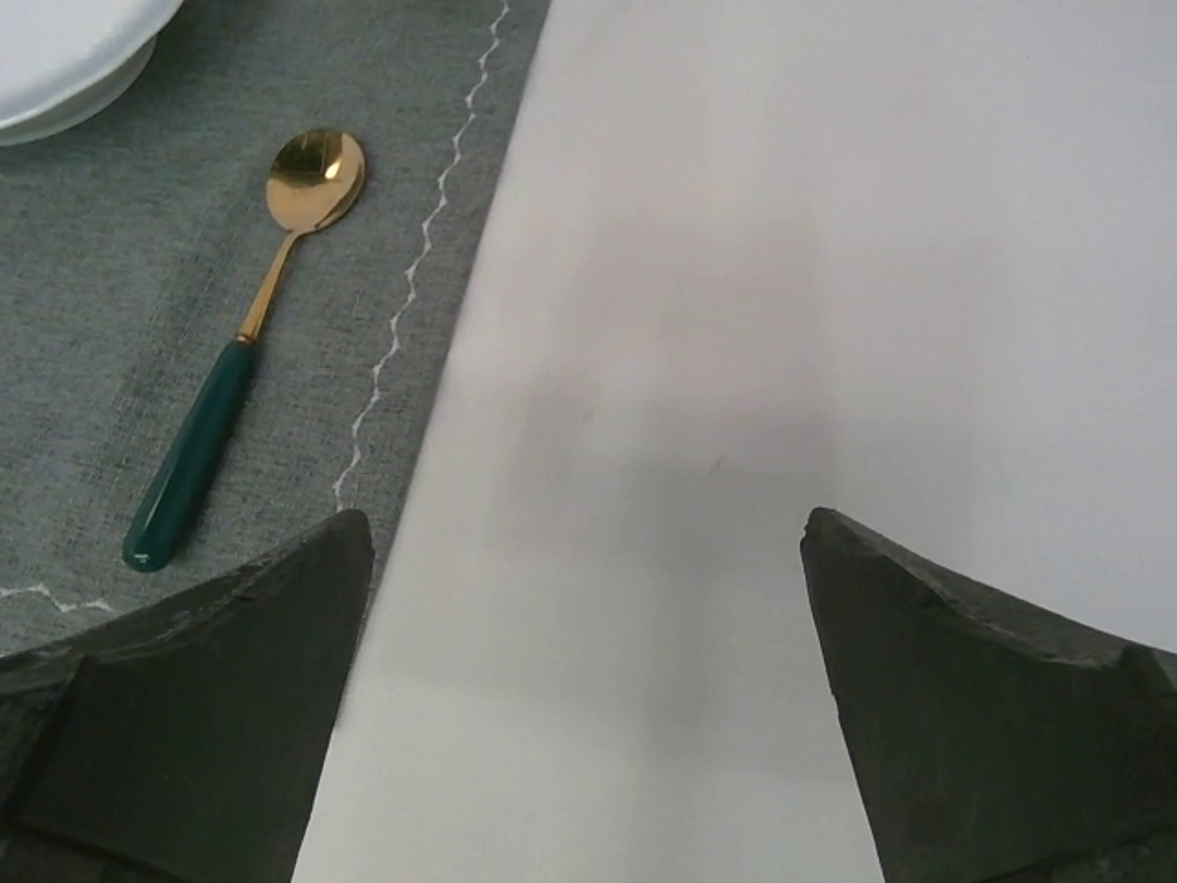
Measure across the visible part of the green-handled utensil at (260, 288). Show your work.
Physical size ≈ 18.0 cm
Endpoints: (125, 562), (339, 130)
Size in pixels = √((339 − 125)² + (562 − 130)²) = 482 px
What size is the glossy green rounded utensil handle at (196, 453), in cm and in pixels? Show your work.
Physical size ≈ 8.5 cm
Endpoints: (139, 569), (252, 344)
Size in pixels = √((252 − 139)² + (569 − 344)²) = 252 px
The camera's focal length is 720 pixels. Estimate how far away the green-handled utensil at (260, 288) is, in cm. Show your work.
Distance = focal length × physical size / size in pixels = 720 × 18.0 / 482 = 26.9 cm
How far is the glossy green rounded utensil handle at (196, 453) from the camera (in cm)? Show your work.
Distance = focal length × physical size / size in pixels = 720 × 8.5 / 252 = 24.3 cm
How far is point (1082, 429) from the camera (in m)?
0.229
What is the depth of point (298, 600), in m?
0.111
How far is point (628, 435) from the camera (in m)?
0.239
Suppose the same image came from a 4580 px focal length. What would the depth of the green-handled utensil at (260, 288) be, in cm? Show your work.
Distance = focal length × physical size / size in pixels = 4580 × 18.0 / 482 = 171.0 cm
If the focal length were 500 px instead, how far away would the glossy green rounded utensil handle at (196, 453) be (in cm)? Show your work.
Distance = focal length × physical size / size in pixels = 500 × 8.5 / 252 = 16.9 cm
